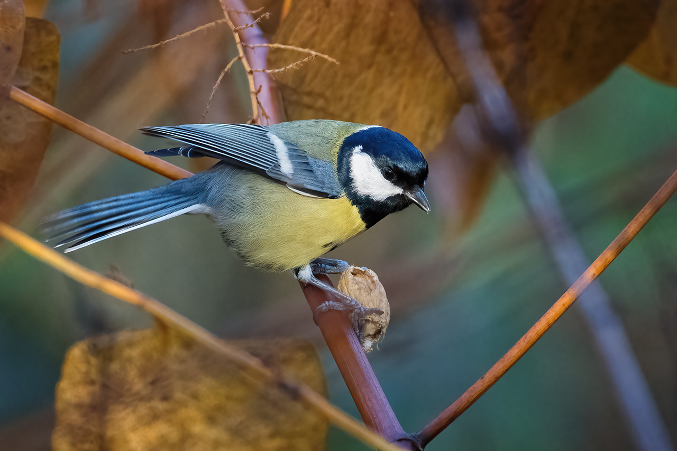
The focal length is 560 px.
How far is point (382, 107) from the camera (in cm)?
21.3
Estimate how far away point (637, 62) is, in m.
0.21
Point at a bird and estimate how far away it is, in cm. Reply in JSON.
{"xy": [268, 192], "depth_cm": 18.7}
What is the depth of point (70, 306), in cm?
17.1
